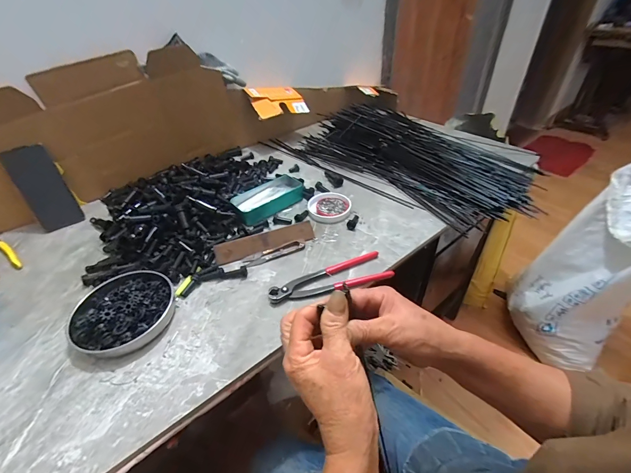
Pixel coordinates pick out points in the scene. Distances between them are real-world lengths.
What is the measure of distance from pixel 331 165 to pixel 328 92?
1.092ft

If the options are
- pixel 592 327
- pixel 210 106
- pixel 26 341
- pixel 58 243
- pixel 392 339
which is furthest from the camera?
pixel 592 327

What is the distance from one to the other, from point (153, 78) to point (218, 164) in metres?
0.233

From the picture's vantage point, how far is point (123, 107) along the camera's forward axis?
74.0 centimetres

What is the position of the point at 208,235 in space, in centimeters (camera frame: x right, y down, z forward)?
(-21.1, -0.2, 60.9)

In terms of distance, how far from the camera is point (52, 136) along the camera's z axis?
2.238 ft

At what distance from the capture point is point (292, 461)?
1.651 ft

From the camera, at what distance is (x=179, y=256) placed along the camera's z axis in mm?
545

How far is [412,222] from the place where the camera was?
2.038ft

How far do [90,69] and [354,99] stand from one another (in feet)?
2.346

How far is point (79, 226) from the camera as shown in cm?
65.9

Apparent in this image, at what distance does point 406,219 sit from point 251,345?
390mm

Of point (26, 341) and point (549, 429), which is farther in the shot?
point (26, 341)

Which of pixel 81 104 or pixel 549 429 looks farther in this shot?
pixel 81 104

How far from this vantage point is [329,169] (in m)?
0.803

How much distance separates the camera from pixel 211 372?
397mm

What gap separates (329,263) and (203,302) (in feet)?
0.708

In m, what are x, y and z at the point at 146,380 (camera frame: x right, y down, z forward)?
(-0.217, 0.185, 0.395)

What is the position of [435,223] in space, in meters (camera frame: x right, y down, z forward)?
(0.240, -0.026, 0.616)

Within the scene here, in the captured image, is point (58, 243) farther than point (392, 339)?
Yes

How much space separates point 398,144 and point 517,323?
3.119 feet

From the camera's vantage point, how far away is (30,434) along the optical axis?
0.353 m

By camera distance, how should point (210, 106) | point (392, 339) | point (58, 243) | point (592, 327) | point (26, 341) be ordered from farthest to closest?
point (592, 327), point (210, 106), point (58, 243), point (26, 341), point (392, 339)
